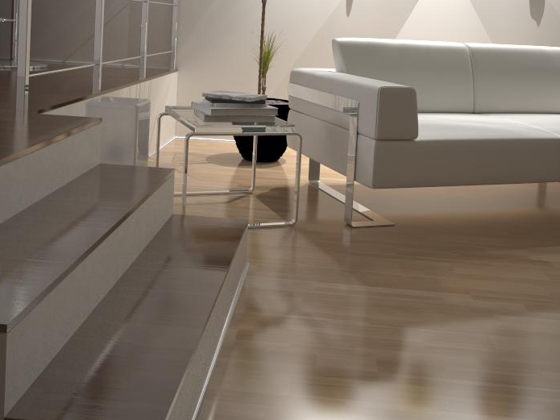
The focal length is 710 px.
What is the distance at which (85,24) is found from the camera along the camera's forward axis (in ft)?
14.7

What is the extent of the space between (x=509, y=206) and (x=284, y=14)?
190cm

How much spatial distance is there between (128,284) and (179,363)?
411 mm

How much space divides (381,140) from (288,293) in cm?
78

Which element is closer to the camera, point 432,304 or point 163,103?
point 432,304

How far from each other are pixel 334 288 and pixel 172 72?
2550mm

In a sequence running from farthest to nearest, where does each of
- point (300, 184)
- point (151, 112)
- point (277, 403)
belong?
point (151, 112) > point (300, 184) > point (277, 403)

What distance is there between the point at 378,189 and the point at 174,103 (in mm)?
1641

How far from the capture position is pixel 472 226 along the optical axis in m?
3.00

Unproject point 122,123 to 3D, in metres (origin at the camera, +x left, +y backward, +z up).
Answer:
(0.56, -2.48, 0.30)

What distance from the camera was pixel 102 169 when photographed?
225 cm

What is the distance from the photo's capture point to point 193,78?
4.53 meters

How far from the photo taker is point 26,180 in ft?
5.80

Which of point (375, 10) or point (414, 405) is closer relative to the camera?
point (414, 405)

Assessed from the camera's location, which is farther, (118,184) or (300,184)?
(300,184)

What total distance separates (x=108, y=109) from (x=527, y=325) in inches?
59.2

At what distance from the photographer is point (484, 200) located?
3.45 m

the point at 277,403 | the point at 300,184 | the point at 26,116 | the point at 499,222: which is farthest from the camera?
the point at 300,184

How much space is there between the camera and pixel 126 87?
11.2 ft

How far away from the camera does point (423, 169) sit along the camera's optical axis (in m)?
2.75

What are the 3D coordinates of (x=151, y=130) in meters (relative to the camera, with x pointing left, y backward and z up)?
(0.73, -4.01, 0.45)

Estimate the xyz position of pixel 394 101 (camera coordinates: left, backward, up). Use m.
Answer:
(-0.43, -2.63, 0.40)

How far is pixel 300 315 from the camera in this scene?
6.67 ft
